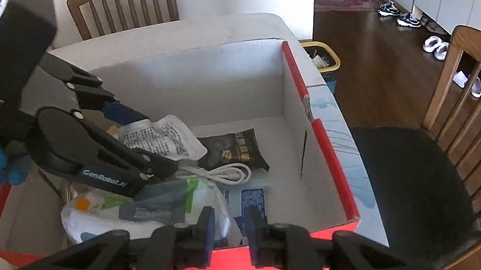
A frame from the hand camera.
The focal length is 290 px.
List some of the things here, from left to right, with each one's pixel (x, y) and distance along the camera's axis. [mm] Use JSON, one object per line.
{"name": "white plastic package", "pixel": [168, 137], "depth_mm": 277}
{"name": "white plastic package", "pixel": [183, 201], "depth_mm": 162}
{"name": "white cable", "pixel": [236, 173], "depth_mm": 282}
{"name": "black foil packet", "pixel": [242, 147], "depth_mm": 296}
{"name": "yellow-rimmed trash bin", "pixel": [329, 73], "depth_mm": 1212}
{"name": "sneaker", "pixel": [388, 9], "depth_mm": 2019}
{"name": "sneaker", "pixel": [406, 19], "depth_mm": 1888}
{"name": "sneaker", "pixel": [432, 43], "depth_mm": 1648}
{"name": "sneaker", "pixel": [440, 53], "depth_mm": 1584}
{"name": "sneaker", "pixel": [460, 78], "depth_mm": 1396}

